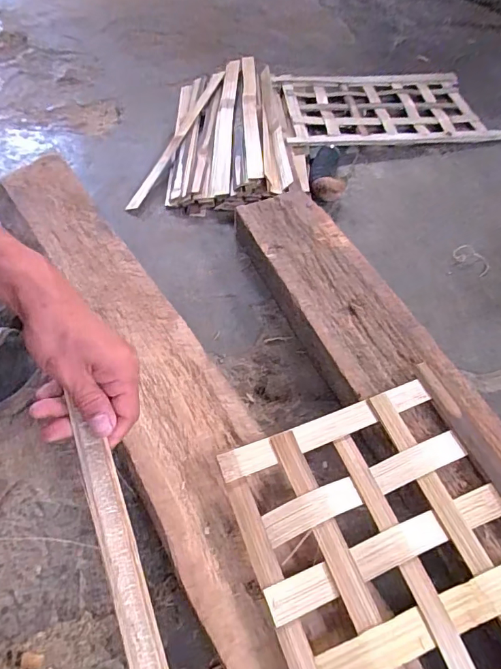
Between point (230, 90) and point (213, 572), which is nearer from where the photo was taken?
point (213, 572)

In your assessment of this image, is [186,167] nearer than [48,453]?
No

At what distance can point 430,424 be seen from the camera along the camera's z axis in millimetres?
421

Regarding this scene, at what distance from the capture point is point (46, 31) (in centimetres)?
121.8

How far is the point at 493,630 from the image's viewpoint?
353 mm

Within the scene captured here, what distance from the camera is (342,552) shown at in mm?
348

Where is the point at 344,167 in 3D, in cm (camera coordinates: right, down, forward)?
(15.3, -27.0, 73.6)

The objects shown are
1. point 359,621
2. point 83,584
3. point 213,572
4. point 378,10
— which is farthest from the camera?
point 378,10

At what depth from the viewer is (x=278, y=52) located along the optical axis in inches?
51.71

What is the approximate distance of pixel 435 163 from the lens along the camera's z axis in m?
0.746

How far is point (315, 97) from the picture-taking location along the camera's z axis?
2.742 feet

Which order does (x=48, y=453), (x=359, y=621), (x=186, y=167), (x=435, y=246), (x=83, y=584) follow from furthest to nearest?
(x=186, y=167) → (x=435, y=246) → (x=48, y=453) → (x=83, y=584) → (x=359, y=621)

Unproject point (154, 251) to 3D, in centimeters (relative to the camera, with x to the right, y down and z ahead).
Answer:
(-13.7, -11.9, 65.5)

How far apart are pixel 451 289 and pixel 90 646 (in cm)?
54.4

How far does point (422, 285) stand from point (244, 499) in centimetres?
38.1

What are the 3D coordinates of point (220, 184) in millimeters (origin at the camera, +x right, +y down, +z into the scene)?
(-44, -223, 675)

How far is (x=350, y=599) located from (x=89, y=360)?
0.835 feet

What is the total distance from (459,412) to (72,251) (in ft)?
1.564

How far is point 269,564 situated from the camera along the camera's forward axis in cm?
34.2

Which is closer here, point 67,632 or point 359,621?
point 359,621

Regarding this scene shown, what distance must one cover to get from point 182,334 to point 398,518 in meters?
0.270

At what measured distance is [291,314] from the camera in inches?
22.11

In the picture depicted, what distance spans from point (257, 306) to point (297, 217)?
0.438 feet
